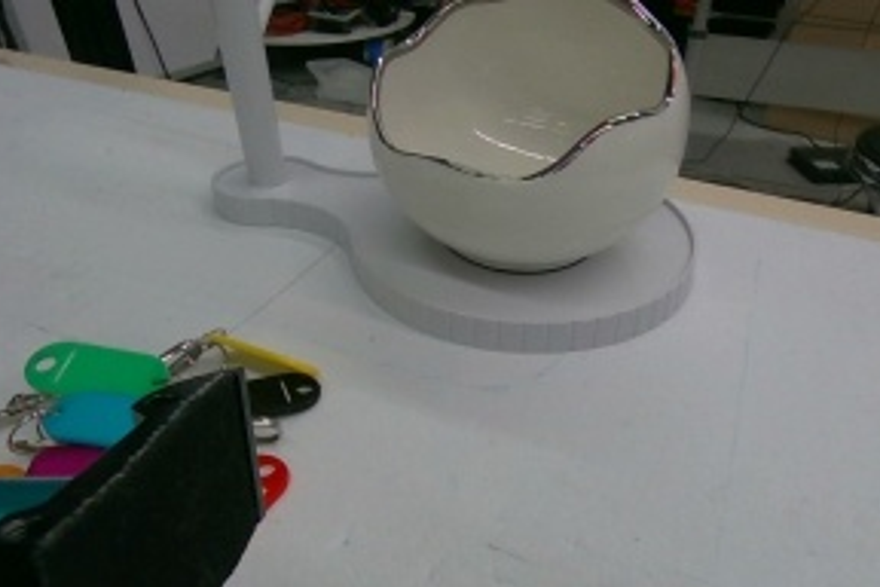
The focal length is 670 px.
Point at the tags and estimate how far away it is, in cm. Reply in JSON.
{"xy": [84, 402], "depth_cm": 21.6}
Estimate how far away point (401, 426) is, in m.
0.236
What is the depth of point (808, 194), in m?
1.914
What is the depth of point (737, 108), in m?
2.308
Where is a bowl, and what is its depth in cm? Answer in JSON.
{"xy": [527, 129], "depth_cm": 32.2}
